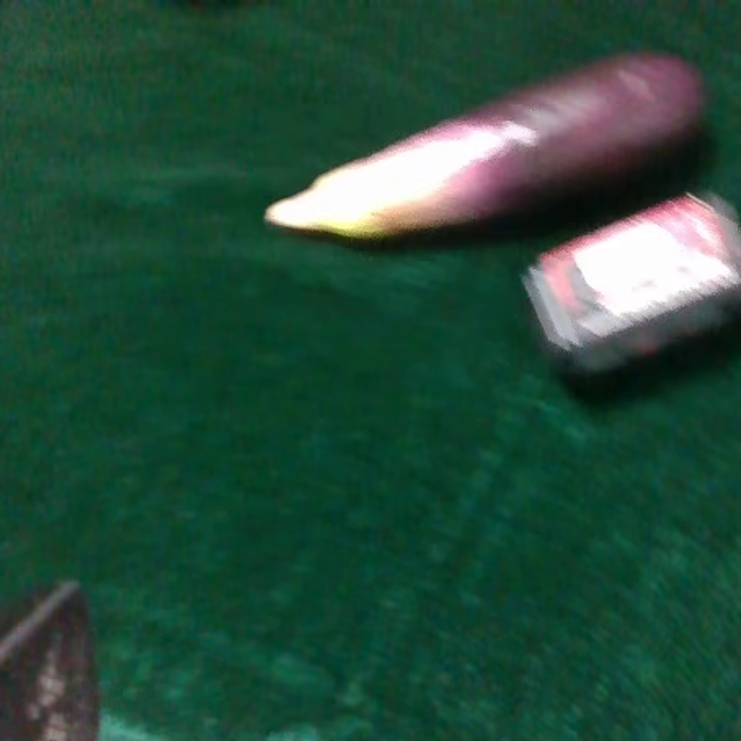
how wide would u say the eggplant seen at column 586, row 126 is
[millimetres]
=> 41 mm.
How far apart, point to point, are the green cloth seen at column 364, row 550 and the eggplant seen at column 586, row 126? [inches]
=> 7.4 in.
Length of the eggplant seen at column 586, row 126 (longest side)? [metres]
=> 0.172 m.
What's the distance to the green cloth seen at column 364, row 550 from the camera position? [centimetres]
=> 39.5 cm.
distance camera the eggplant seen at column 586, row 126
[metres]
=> 0.375 m.
